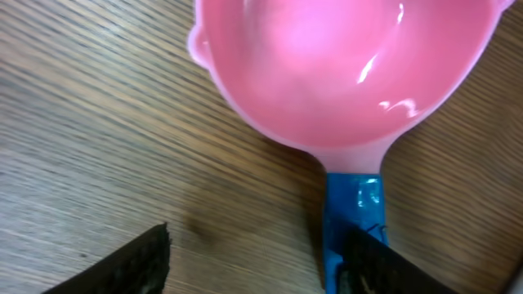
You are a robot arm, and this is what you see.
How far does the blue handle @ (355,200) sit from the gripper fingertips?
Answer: ~38 millimeters.
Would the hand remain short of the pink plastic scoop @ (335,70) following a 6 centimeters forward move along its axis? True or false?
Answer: False.
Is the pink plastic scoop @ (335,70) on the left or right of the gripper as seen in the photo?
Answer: Right.
